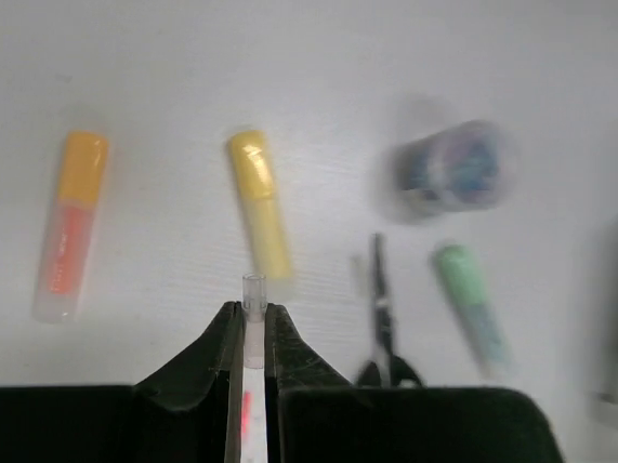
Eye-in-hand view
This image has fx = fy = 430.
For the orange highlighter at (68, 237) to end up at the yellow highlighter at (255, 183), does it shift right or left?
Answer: right
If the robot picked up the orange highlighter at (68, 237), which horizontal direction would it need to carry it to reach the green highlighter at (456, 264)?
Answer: right
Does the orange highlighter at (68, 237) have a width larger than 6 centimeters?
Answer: no
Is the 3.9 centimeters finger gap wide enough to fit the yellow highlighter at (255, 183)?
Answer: yes
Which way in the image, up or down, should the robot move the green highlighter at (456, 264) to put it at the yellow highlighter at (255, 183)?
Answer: up
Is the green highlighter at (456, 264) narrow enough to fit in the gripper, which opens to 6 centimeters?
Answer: yes
